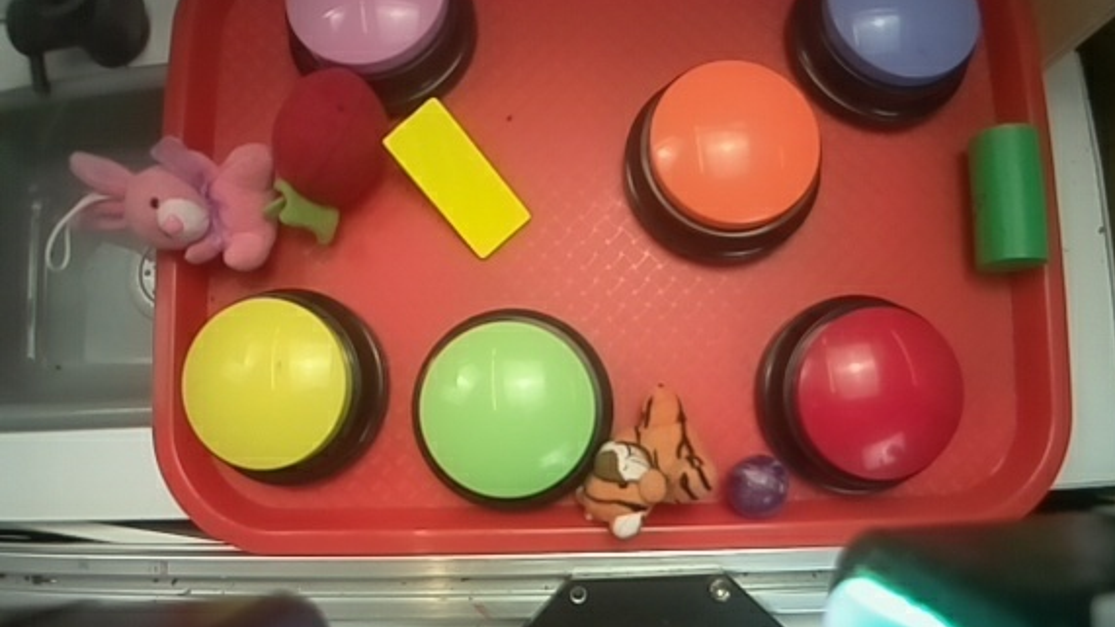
1. Before I pick it up, is the red plush ball at column 329, row 133 wider than 6 cm?
no
2. depth of the pink button at column 373, row 0
In cm, please. Reply in plain English.
The pink button at column 373, row 0 has a depth from the camera of 26.1 cm.
